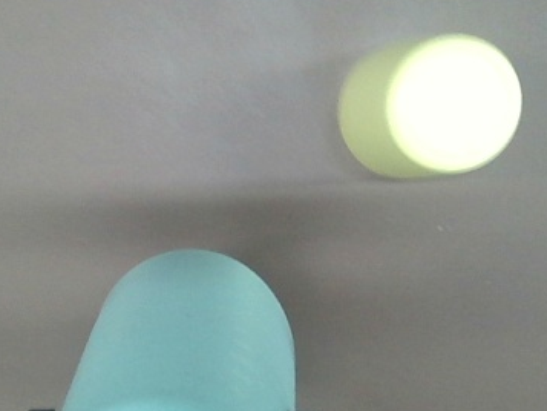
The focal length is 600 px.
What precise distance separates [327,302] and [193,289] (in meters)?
0.19

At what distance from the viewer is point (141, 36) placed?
0.32 meters

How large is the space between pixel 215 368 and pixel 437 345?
247 mm

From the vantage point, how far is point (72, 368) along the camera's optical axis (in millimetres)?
348

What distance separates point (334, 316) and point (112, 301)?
19.2 cm

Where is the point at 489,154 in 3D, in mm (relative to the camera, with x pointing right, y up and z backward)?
(90, 21, -258)

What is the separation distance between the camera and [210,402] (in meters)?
0.12

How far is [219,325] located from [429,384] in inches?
9.40

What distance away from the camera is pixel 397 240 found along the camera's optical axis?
13.47 inches

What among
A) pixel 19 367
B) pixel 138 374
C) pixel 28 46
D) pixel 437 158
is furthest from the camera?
pixel 19 367

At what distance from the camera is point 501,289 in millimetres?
347

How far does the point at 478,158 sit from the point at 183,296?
15.2 cm

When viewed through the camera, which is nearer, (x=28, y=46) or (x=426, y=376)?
(x=28, y=46)

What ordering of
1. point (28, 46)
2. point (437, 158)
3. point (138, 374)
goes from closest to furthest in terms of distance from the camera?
1. point (138, 374)
2. point (437, 158)
3. point (28, 46)

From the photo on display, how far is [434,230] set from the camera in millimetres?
342

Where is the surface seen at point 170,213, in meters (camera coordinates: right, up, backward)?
(-0.059, -0.005, -0.337)

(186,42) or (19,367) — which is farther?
(19,367)

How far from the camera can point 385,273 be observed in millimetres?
345

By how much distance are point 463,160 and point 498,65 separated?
40mm

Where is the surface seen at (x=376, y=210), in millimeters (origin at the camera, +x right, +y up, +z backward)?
(57, -3, -340)

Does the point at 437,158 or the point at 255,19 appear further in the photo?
the point at 255,19

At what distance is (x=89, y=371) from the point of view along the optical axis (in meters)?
0.14

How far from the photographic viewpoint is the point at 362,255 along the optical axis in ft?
1.12
